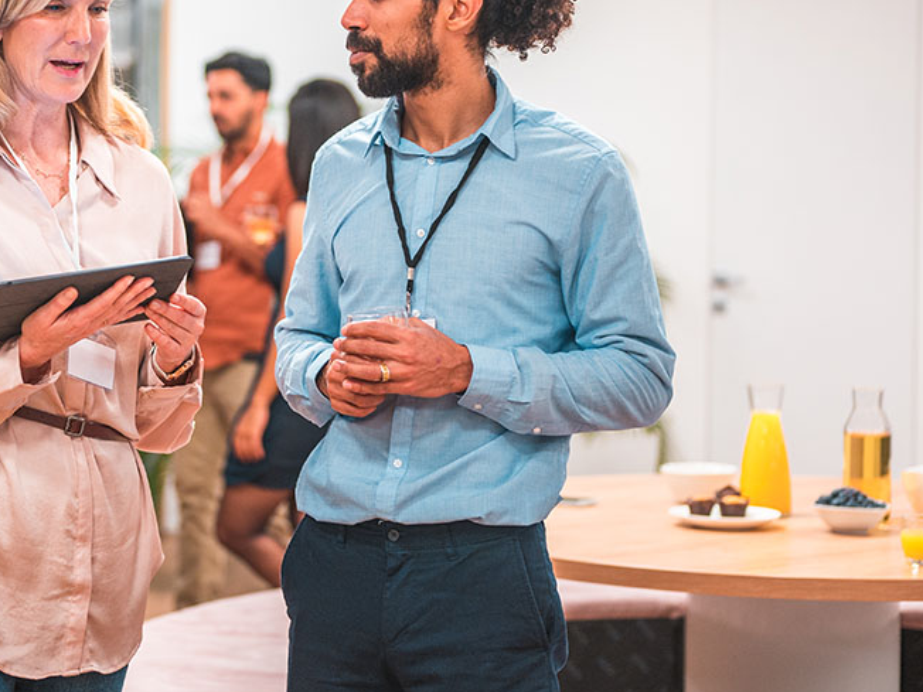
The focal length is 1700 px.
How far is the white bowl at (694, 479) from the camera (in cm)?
311.5
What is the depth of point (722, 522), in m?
2.967
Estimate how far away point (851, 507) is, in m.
2.938
